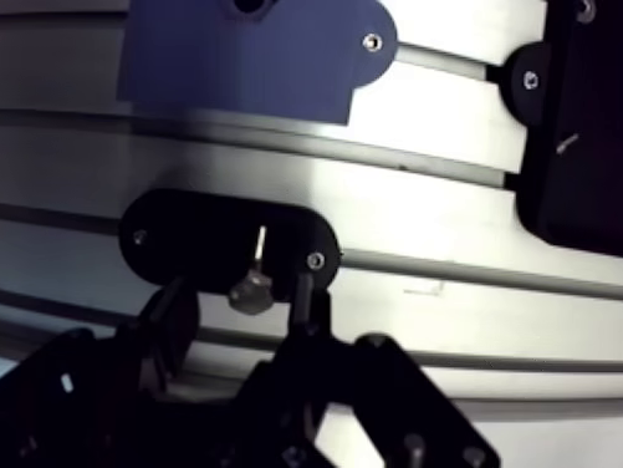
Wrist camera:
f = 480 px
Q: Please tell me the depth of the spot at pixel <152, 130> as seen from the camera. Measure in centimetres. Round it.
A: 21 centimetres
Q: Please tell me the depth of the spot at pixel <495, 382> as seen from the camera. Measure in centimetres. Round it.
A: 25 centimetres
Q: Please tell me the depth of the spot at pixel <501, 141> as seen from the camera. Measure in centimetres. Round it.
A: 21 centimetres
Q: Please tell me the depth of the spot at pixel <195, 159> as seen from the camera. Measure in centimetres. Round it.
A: 21 centimetres
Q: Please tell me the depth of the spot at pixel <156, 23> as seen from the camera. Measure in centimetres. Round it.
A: 13 centimetres
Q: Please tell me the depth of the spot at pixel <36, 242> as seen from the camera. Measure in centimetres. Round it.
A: 22 centimetres
